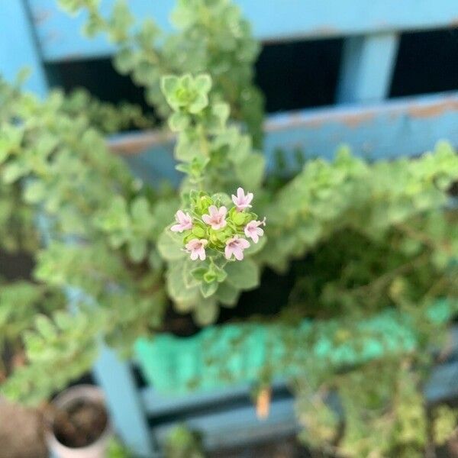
Quick one: depth of the flower cluster at (218,226)? 21.5 cm
What does the flower cluster at (218,226) measure lengthwise? 2.2 cm
